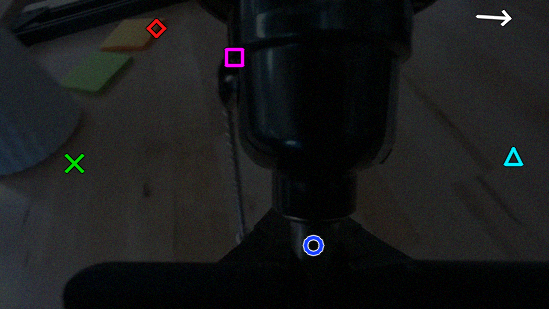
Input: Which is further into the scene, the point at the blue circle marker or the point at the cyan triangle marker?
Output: The point at the cyan triangle marker
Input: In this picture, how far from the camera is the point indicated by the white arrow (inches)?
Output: Approximately 13.2 inches
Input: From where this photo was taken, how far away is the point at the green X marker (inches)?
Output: Approximately 11.4 inches
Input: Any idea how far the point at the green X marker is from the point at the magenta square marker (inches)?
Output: Approximately 11.9 inches
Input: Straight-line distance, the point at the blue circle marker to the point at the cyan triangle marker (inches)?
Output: Approximately 9.9 inches
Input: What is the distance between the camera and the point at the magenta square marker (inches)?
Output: Approximately 2.7 inches
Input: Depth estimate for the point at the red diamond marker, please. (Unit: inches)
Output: Approximately 16.6 inches
